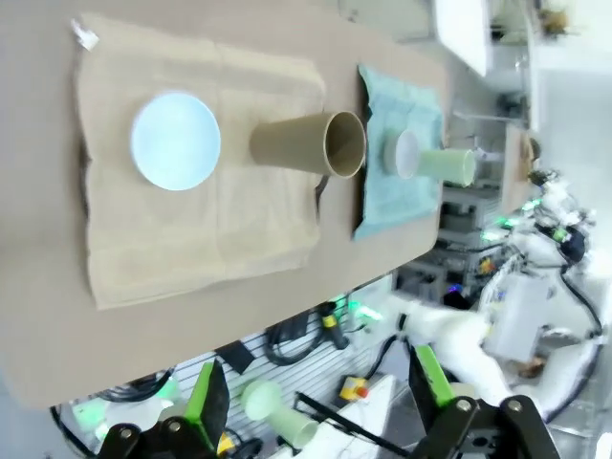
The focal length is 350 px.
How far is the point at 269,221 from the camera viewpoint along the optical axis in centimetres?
57.1

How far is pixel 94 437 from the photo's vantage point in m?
0.510

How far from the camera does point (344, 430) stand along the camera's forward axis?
0.748m

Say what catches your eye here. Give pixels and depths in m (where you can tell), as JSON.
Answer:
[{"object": "beige mat", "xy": [202, 183]}, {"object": "tan-brown cup", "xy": [308, 145], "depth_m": 0.411}, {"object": "pale blue bowl", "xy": [177, 141], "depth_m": 0.387}]

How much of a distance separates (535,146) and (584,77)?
2243 millimetres

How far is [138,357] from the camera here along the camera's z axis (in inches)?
17.66

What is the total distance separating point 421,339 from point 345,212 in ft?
1.681

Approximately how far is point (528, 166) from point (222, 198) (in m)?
2.789

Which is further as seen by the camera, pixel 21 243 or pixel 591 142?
pixel 591 142

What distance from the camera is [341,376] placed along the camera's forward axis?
1.144 metres

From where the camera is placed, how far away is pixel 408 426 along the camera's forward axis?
3327 mm

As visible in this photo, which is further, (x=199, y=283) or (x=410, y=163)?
(x=410, y=163)

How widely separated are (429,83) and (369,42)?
1.052ft

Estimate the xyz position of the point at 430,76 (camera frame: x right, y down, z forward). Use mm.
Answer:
(370, -470, 904)

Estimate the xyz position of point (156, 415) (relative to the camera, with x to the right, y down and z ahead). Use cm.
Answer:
(-28.0, 33.8, 55.1)

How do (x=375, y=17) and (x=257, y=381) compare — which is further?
(x=375, y=17)

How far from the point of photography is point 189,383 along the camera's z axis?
69.1 centimetres

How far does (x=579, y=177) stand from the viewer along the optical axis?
4.052m
